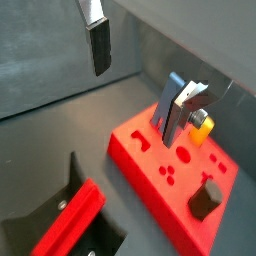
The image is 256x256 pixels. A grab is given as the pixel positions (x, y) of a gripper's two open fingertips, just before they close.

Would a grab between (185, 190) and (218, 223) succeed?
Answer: Yes

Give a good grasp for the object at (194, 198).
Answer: [[191, 184], [215, 221]]

